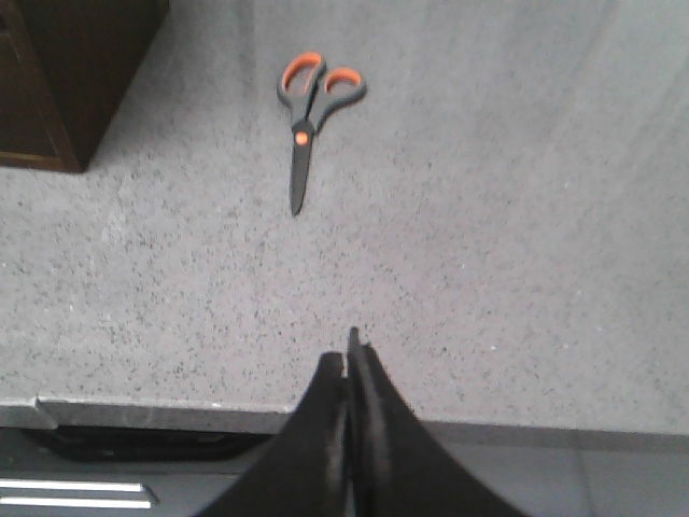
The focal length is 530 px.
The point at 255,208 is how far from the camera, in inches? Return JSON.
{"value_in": 15.4}
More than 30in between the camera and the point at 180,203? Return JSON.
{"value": false}
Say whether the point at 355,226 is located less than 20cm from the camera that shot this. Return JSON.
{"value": false}
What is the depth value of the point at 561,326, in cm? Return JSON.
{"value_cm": 35.4}
